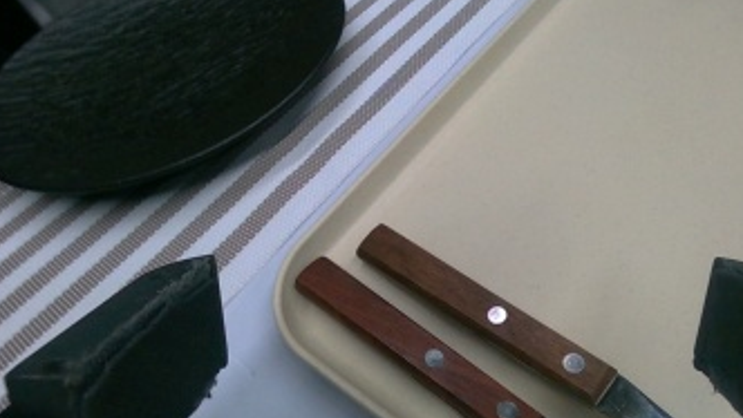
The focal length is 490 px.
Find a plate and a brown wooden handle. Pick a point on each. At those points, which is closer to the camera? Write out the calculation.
Plate: at (164, 70), depth ≈ 28.3 cm
Brown wooden handle: at (486, 314), depth ≈ 15.5 cm
Comparison: 15.5 < 28.3
Closer: brown wooden handle
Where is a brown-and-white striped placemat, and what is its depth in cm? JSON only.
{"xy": [41, 251], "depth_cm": 22.5}
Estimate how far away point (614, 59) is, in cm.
23.6
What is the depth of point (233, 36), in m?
0.29
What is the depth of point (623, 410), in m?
0.14
